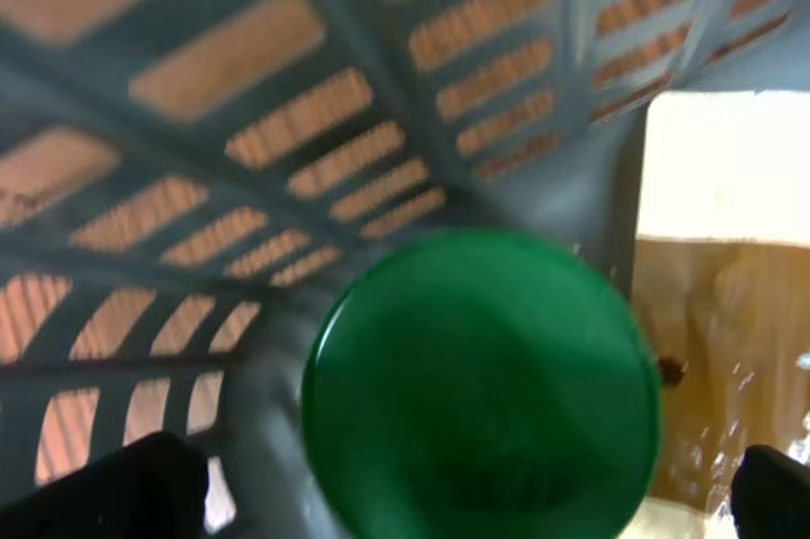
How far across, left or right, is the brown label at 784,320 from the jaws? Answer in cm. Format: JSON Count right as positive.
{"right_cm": 7.9}
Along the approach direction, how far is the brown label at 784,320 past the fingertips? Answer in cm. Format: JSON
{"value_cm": 4.7}
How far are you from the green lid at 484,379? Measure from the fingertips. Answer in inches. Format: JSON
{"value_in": 0.6}
